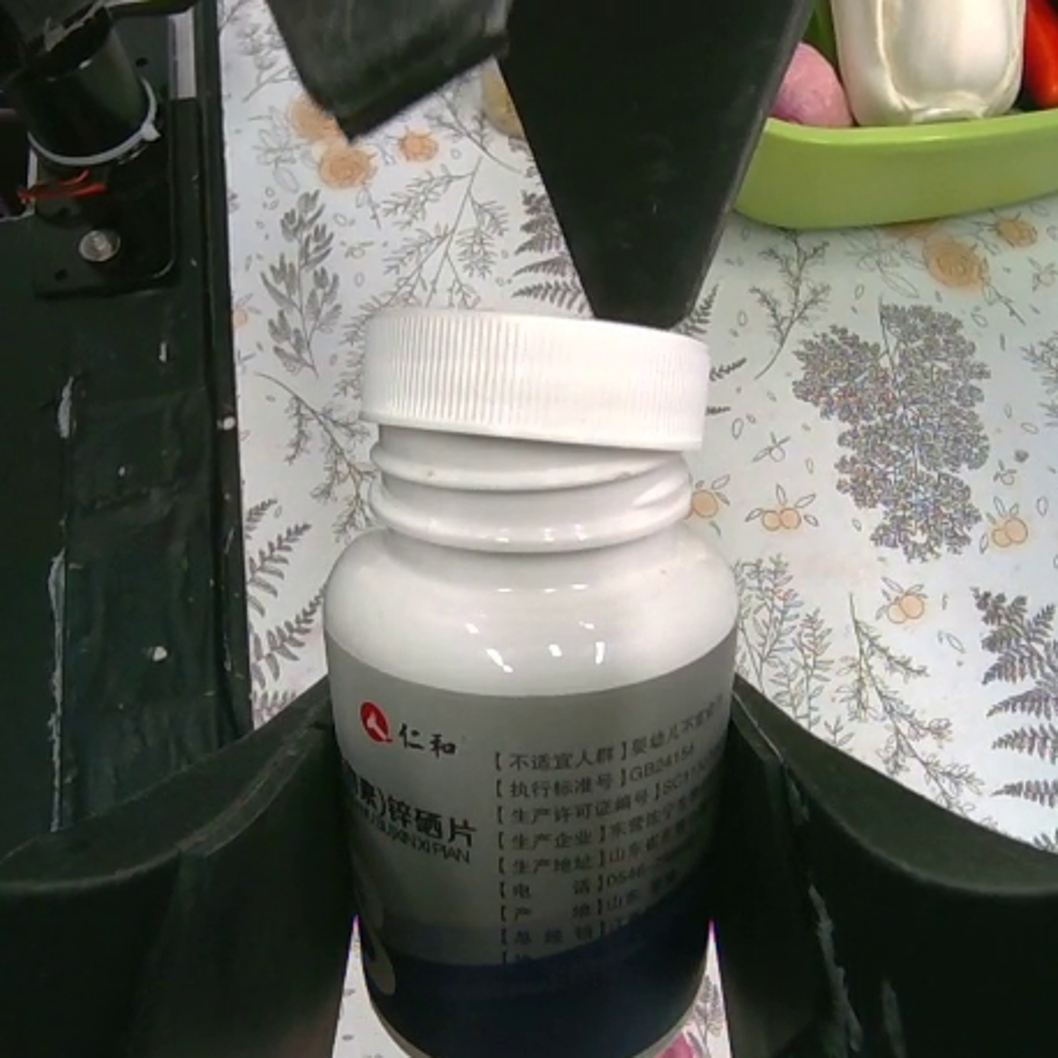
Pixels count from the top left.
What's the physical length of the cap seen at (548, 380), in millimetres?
It comes to about 36 millimetres.
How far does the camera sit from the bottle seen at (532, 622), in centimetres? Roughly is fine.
9 centimetres, roughly.
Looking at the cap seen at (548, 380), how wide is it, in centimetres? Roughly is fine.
1 centimetre
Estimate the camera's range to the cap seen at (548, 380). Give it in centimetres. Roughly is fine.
The cap seen at (548, 380) sits about 9 centimetres away.
